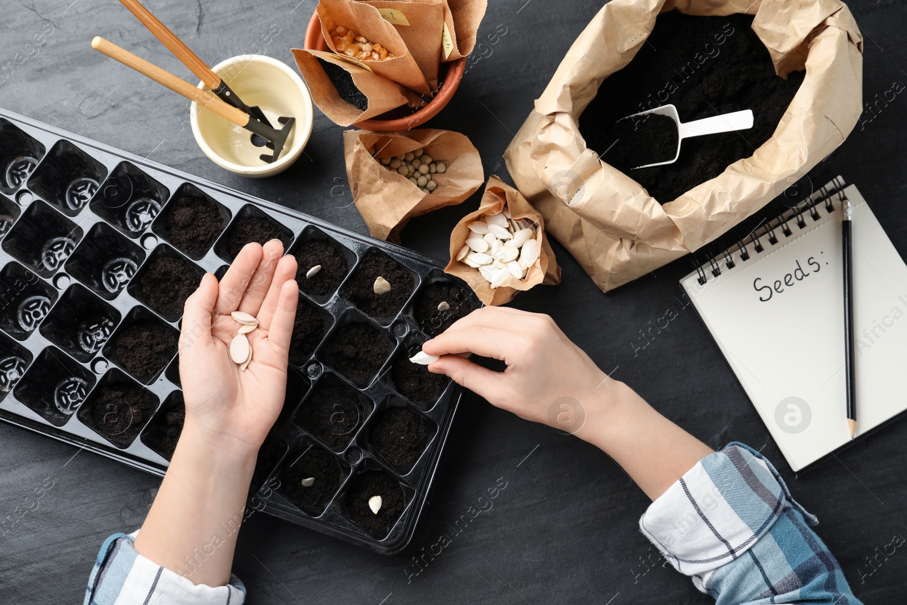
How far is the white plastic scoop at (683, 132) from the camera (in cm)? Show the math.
Edges: (634, 168), (752, 112)
Physical span across the line of sight ≈ 9.5 cm
Apparent span = √((752 - 634)² + (168 - 112)²) = 131 px
Focal length ≈ 1280 px
Distance from the camera = focal length · physical span / apparent span = 1280 · 9.5 / 131 = 92.8 cm
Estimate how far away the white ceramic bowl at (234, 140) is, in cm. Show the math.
Edges: (189, 112), (313, 112)
Physical span across the line of sight ≈ 9.4 cm
Apparent span = 313 - 189 = 124 px
Distance from the camera = focal length · physical span / apparent span = 1280 · 9.4 / 124 = 97.0 cm
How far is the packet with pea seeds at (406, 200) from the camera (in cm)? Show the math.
Edges: (348, 180), (484, 180)
Physical span across the line of sight ≈ 10.3 cm
Apparent span = 484 - 348 = 136 px
Distance from the camera = focal length · physical span / apparent span = 1280 · 10.3 / 136 = 96.9 cm
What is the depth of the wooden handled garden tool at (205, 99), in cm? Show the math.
Edges: (91, 44), (291, 128)
Physical span across the line of sight ≈ 15.6 cm
Apparent span = √((291 - 91)² + (128 - 44)²) = 217 px
Distance from the camera = focal length · physical span / apparent span = 1280 · 15.6 / 217 = 92.0 cm
